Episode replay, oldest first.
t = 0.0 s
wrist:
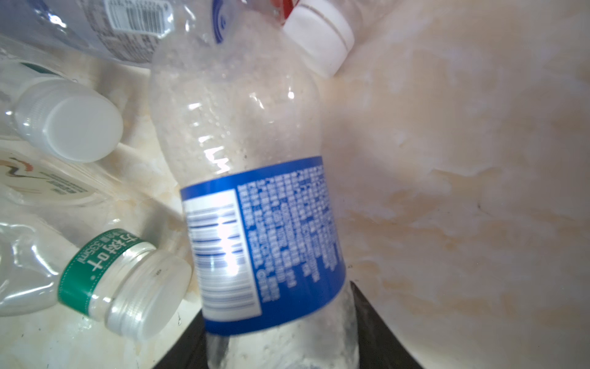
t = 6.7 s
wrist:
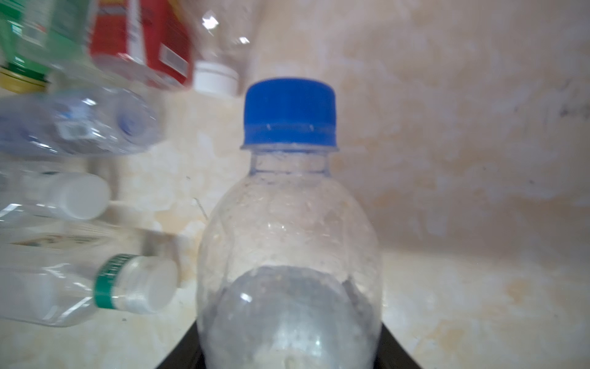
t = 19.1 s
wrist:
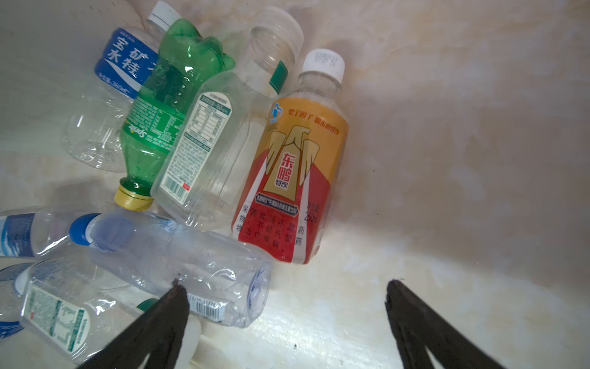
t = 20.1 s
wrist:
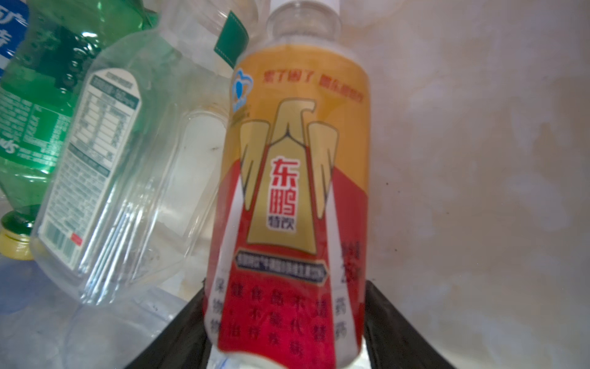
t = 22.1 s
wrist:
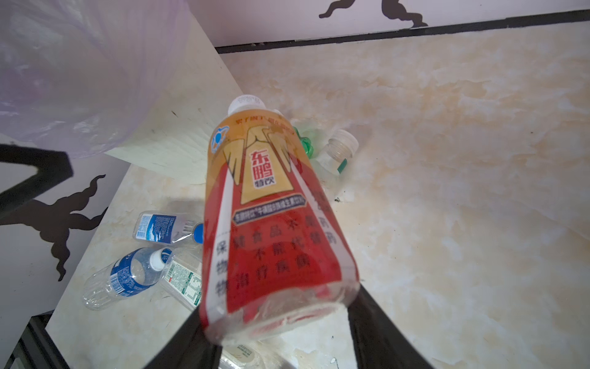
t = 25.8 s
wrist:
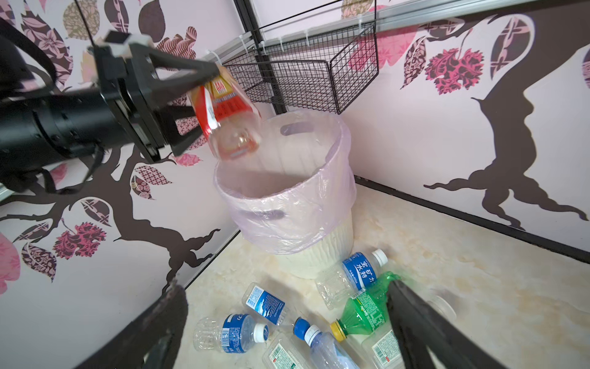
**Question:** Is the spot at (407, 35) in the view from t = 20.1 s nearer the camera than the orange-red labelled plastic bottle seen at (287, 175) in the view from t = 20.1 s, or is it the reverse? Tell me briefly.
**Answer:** That's the orange-red labelled plastic bottle seen at (287, 175) in the view from t = 20.1 s.

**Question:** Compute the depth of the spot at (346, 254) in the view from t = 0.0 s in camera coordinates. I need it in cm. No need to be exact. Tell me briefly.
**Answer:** It's roughly 11 centimeters from the lens.

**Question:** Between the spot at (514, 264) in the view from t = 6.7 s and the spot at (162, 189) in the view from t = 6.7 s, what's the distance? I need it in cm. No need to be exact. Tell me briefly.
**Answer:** Close to 27 centimeters.

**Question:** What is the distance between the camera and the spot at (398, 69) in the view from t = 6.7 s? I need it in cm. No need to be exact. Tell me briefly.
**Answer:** 14 centimeters from the camera.

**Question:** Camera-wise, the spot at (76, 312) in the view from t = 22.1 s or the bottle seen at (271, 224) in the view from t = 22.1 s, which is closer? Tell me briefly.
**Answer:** Going with the bottle seen at (271, 224) in the view from t = 22.1 s.

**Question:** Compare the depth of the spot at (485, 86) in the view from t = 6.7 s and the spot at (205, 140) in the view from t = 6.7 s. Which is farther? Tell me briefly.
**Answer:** The spot at (205, 140) in the view from t = 6.7 s is deeper.

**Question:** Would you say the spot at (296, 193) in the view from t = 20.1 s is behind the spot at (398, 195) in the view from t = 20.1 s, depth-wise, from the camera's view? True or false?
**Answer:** false

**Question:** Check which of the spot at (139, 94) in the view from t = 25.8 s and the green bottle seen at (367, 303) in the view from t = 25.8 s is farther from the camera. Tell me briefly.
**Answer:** The green bottle seen at (367, 303) in the view from t = 25.8 s is further.

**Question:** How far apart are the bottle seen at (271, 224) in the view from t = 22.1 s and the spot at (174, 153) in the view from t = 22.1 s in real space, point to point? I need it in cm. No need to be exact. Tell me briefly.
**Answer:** Roughly 29 centimeters in a straight line.

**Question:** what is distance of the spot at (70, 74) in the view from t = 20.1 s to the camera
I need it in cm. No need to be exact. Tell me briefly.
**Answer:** 10 centimeters or so.

